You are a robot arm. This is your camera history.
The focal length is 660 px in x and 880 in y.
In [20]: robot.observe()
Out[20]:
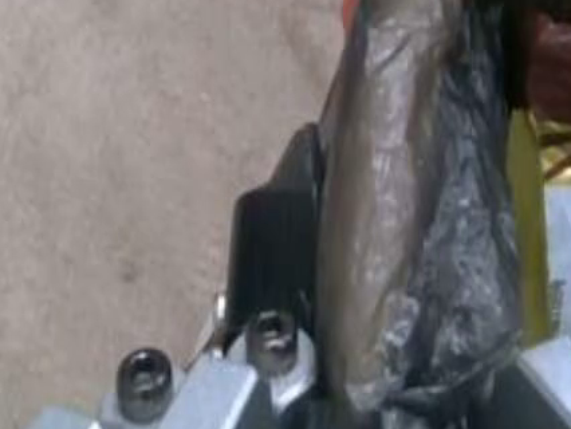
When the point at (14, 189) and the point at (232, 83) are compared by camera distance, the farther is the point at (232, 83).
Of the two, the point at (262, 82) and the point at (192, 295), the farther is the point at (262, 82).
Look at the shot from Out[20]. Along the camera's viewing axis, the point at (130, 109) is 21.1 in out.
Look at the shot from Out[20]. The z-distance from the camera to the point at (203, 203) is 20.0 in.
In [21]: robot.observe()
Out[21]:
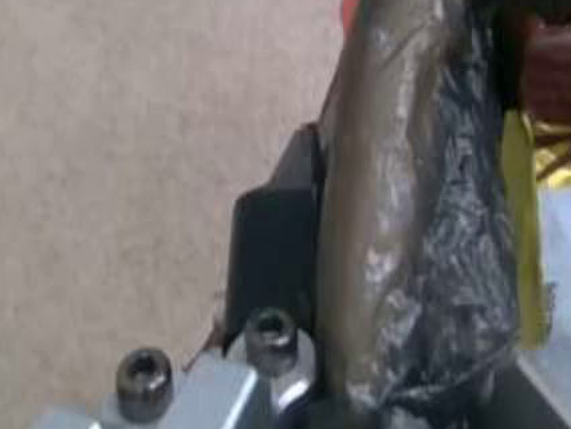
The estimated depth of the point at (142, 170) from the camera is 20.9 in.
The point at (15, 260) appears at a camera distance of 18.3 in.
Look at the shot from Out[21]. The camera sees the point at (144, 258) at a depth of 19.3 in.
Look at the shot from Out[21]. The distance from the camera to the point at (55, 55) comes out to 22.8 in.
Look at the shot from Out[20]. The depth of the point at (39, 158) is 19.6 in.
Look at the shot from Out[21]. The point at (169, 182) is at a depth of 20.9 in.
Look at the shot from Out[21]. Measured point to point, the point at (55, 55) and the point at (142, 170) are 5.1 in apart.
